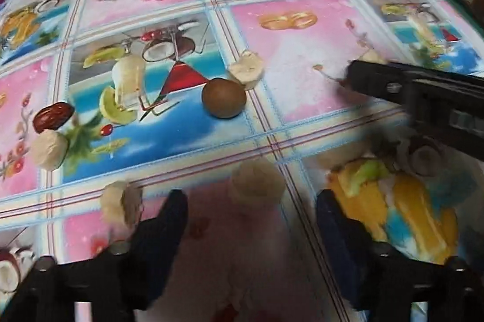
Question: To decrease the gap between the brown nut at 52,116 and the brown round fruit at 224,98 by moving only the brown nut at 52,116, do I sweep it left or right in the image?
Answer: right

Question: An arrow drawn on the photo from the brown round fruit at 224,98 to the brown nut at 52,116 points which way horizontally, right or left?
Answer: left

